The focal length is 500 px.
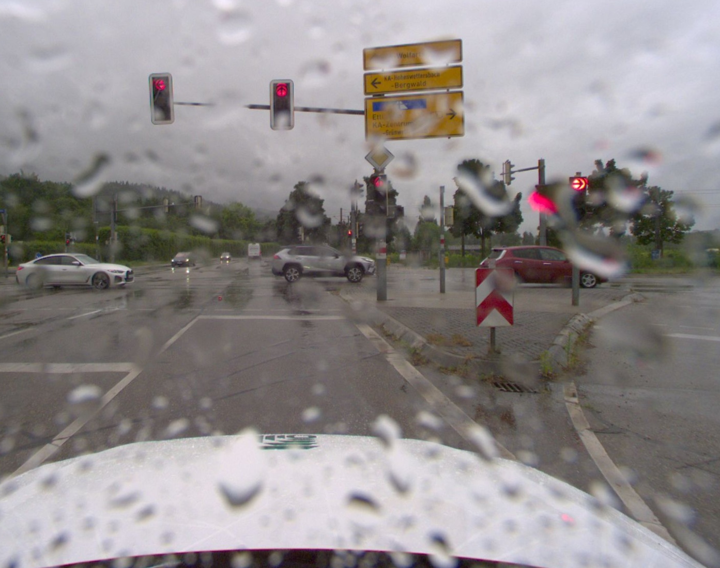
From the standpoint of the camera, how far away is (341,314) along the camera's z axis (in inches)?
445

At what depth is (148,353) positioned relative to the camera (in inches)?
274

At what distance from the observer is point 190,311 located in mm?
11895

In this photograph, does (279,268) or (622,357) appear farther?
(279,268)

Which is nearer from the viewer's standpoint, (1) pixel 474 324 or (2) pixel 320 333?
(1) pixel 474 324

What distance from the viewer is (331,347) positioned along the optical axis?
7.79 metres

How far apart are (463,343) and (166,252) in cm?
5928

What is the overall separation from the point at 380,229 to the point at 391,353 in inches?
1800

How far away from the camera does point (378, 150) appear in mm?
13975

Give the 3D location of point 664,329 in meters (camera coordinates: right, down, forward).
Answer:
(5.54, 0.79, 10.81)

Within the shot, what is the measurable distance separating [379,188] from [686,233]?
111 feet

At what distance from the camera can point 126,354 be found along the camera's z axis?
682 centimetres

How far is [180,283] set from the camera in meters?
21.5

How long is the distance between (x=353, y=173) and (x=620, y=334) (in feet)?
24.1

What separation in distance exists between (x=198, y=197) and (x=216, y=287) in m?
24.2

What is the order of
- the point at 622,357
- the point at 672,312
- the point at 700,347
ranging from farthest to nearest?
1. the point at 672,312
2. the point at 700,347
3. the point at 622,357

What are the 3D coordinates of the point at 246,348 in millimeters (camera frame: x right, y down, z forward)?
(-1792, 970, 7537)

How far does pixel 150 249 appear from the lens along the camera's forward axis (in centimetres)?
5474

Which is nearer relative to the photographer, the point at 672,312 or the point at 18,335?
the point at 18,335

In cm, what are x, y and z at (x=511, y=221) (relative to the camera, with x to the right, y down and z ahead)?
(1253, -555, 4673)

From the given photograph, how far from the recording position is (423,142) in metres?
13.9

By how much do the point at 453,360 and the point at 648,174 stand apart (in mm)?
44871

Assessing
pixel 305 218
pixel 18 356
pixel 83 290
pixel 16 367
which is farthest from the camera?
pixel 305 218
